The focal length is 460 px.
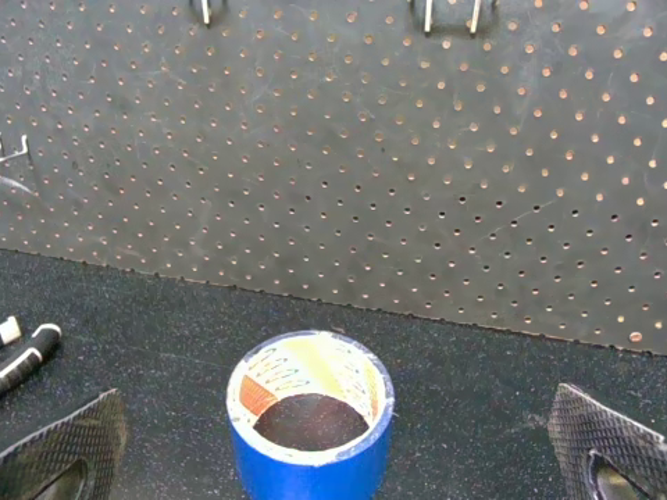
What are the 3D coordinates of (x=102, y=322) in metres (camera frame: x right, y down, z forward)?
(-0.185, 0.058, 0.364)

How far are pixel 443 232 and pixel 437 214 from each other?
0.049ft

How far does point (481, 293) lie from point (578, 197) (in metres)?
0.098

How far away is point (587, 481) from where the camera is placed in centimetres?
8.5

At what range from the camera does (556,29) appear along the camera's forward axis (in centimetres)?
27.4

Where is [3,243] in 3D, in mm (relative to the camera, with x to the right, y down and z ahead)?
(-329, -6, 455)

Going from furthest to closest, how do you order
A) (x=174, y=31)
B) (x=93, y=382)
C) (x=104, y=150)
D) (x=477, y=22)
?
(x=104, y=150)
(x=174, y=31)
(x=93, y=382)
(x=477, y=22)

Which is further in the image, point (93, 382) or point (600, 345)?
point (600, 345)

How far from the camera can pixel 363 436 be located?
217 millimetres

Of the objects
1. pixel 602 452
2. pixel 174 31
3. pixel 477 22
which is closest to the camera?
pixel 602 452

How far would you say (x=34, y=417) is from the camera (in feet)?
0.930

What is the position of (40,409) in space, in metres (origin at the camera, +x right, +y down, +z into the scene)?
(-0.186, 0.101, 0.289)

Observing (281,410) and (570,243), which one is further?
(570,243)

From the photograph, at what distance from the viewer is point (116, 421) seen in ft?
0.305

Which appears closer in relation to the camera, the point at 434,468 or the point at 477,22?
the point at 434,468

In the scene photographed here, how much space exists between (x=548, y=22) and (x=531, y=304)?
19.5 centimetres

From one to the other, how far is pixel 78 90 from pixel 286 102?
179mm

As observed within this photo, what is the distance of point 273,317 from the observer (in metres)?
0.374

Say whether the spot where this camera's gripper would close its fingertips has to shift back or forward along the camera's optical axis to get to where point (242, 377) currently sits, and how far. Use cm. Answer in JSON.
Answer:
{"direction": "forward", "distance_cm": 15.4}

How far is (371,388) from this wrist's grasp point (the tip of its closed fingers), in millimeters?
172

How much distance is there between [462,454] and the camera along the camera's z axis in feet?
0.866

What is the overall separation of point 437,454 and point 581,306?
164 mm

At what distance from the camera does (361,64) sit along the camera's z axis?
0.310 m

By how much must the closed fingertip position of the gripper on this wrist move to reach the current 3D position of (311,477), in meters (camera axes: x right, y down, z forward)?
(-0.011, 0.072, 0.107)

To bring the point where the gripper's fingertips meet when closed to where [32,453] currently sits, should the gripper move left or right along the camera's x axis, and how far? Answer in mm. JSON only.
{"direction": "left", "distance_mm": 48}

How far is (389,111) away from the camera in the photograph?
1.039 feet

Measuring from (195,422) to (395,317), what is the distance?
173 mm
